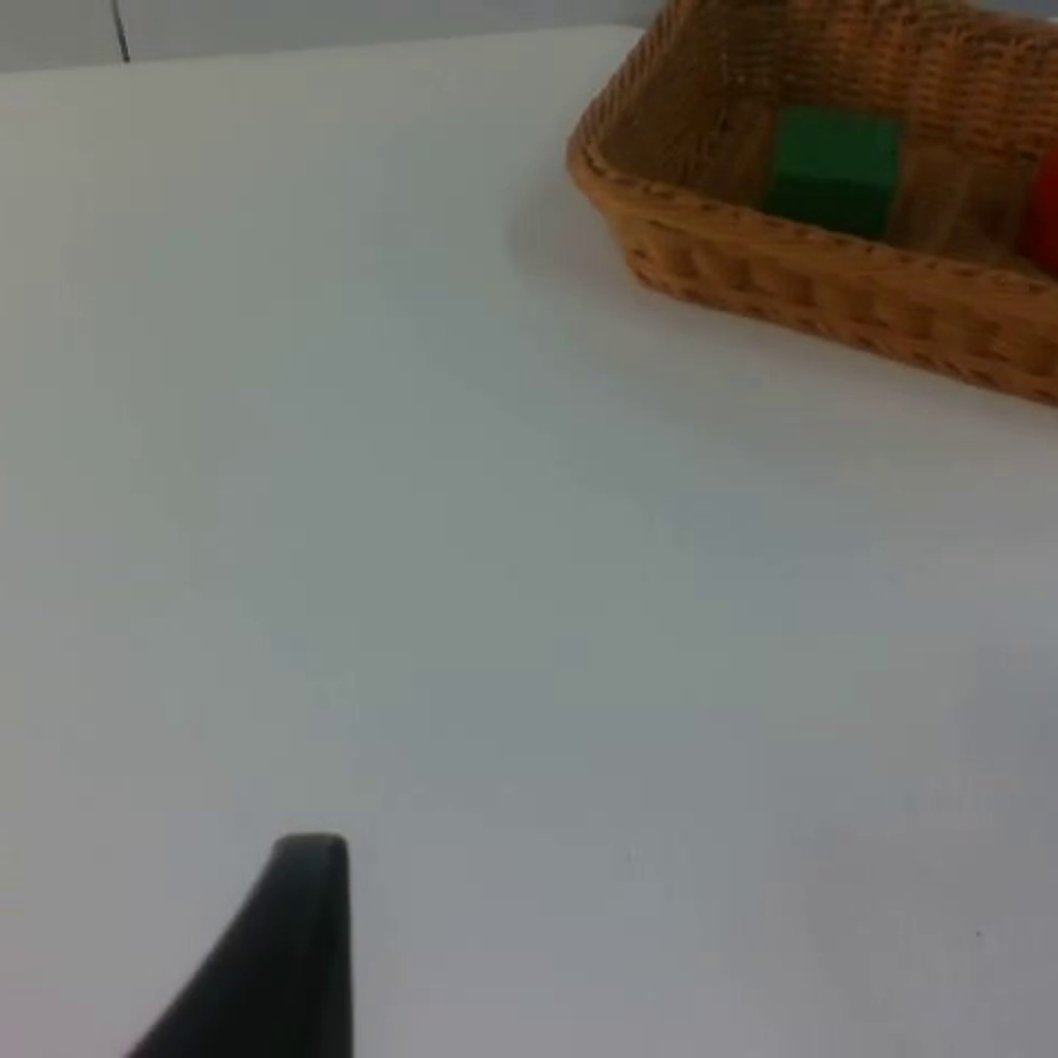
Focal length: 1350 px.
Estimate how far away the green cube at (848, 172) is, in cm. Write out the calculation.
Actual size: about 4.8 cm
Opposite edges: (773, 159), (895, 181)
Size in the image = sqrt((895 - 773)^2 + (181 - 159)^2) = 124 px
Distance from the camera = focal length * actual size / size in the image = 1350 * 4.8 / 124 = 52.3 cm
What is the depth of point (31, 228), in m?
0.647
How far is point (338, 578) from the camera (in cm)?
50.4
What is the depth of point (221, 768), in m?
0.453
